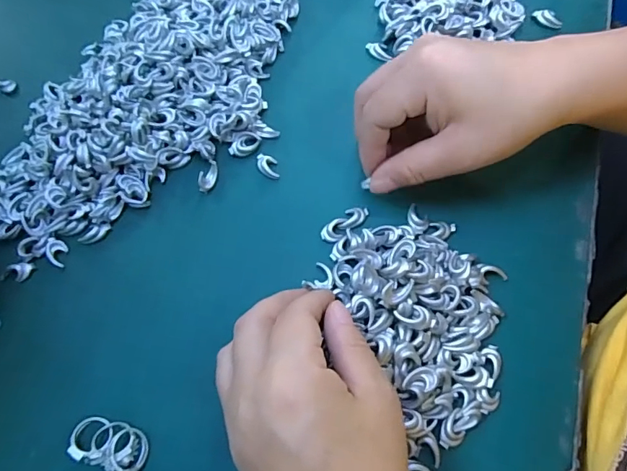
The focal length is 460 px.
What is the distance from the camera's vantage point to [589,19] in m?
0.333

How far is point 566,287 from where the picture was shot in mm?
262

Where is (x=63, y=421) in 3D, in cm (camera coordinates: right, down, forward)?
(-13.9, 10.3, 25.5)

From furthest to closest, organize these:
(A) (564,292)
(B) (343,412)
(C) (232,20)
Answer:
(C) (232,20)
(A) (564,292)
(B) (343,412)

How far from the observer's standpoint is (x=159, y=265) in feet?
0.954

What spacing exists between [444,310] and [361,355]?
0.064 metres

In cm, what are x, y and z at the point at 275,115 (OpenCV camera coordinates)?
(-2.7, -8.4, 32.5)

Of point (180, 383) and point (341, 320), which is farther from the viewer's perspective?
point (180, 383)

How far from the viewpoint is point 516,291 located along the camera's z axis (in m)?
0.263

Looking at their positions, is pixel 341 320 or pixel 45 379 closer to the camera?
pixel 341 320

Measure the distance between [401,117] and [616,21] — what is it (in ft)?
3.598

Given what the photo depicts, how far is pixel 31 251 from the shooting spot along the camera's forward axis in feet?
0.970

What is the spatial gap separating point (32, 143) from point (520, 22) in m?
0.356

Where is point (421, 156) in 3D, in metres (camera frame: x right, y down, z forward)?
(0.059, -0.043, 0.251)

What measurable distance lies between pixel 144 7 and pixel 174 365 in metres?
0.268

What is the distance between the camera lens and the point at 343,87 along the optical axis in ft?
1.096

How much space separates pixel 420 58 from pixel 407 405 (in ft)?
0.577

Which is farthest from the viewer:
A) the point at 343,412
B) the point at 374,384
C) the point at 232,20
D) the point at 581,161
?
the point at 232,20

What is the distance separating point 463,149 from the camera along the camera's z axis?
0.240m

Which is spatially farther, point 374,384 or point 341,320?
point 341,320

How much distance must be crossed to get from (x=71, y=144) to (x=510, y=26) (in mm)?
316

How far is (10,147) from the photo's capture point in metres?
0.330

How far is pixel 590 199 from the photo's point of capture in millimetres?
281
